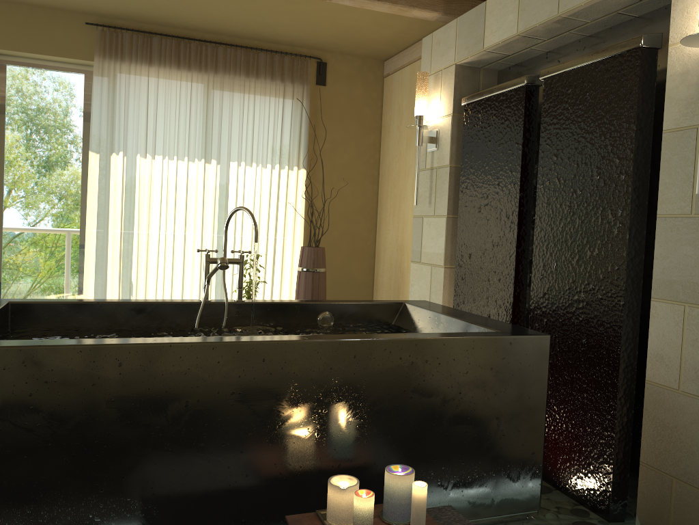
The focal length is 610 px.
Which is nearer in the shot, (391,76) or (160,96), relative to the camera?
(160,96)

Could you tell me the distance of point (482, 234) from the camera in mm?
3356

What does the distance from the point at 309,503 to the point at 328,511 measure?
0.25 meters

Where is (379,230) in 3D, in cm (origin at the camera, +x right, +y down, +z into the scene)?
(27, -21, 550)

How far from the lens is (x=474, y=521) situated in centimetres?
231

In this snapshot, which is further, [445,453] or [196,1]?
[196,1]

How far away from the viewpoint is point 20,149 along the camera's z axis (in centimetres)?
467

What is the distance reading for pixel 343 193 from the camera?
5.43 m

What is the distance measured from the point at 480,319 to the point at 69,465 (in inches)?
67.9

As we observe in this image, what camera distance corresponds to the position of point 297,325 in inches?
118

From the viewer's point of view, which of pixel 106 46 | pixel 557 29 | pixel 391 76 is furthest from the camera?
pixel 391 76

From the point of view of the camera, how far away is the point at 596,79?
2574 mm

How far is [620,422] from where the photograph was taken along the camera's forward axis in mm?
2424

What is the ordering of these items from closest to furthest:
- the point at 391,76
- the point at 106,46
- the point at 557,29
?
the point at 557,29, the point at 106,46, the point at 391,76

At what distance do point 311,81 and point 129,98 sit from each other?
4.98ft

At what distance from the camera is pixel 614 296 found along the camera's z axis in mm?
2446

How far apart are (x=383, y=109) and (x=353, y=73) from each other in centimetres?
41

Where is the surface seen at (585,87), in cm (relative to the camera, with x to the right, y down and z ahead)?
(103, -72, 264)

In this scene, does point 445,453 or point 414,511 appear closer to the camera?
point 414,511

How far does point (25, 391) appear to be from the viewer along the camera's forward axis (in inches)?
68.7

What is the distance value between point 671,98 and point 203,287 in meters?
2.12

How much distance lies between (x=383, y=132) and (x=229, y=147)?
55.0 inches

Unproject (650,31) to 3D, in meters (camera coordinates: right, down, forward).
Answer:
(1.33, -0.98, 2.68)
